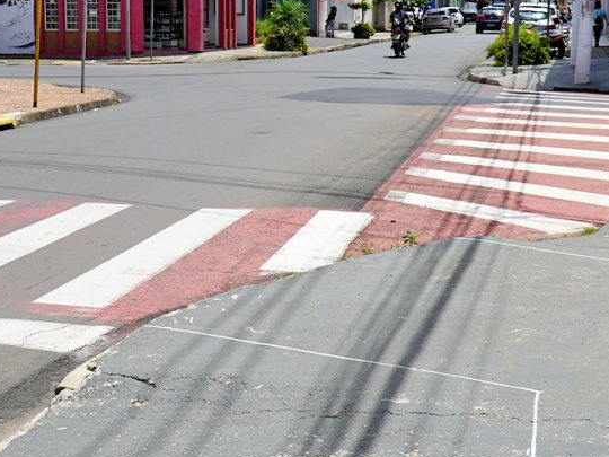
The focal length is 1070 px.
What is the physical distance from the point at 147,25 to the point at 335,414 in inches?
1379

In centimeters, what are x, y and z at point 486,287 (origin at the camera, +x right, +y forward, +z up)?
(126, 735, -41)

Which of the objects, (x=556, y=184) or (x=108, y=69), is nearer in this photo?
(x=556, y=184)

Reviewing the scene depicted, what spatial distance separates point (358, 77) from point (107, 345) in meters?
21.8

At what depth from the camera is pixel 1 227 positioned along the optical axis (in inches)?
381

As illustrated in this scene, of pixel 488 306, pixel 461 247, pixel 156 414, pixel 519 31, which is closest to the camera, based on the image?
pixel 156 414

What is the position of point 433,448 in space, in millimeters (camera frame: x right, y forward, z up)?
(567, 4698, -966)

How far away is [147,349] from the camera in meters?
6.13

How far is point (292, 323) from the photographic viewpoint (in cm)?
661

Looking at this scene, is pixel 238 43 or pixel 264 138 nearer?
pixel 264 138

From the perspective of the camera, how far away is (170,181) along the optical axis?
1189 cm

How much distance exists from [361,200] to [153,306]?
3985mm

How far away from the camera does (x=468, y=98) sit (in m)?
22.0

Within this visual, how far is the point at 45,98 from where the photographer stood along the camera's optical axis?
21.2m

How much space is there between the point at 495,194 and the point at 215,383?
6.25 metres

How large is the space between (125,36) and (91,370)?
32594 mm

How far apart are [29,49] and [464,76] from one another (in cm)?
1754

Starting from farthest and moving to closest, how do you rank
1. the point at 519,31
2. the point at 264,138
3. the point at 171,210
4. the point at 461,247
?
1. the point at 519,31
2. the point at 264,138
3. the point at 171,210
4. the point at 461,247

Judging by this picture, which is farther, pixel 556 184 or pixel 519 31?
pixel 519 31

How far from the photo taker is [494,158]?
45.0 feet

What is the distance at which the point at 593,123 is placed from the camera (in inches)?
684

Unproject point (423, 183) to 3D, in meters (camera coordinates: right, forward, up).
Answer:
(1.33, 11.90, 0.50)

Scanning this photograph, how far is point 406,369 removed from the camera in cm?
575
